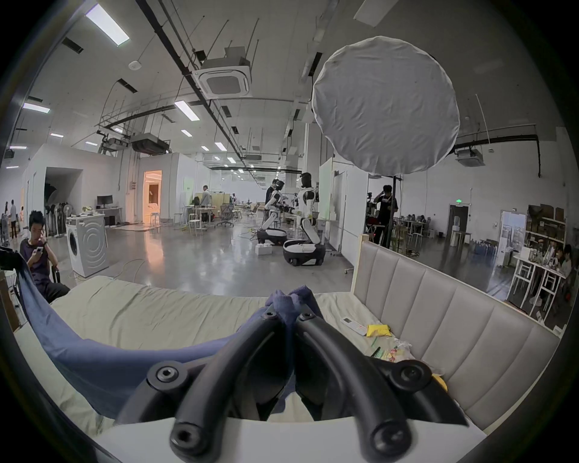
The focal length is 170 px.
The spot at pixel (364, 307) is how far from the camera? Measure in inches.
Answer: Its depth is about 33.3 inches.
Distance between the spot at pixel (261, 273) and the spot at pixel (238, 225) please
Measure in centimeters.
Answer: My estimate is 416.4 centimeters.
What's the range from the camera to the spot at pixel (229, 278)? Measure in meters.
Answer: It's 2.258 meters away.
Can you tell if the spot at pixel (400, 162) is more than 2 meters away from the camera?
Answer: Nope.
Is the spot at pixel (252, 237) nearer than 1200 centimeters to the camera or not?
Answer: Yep.
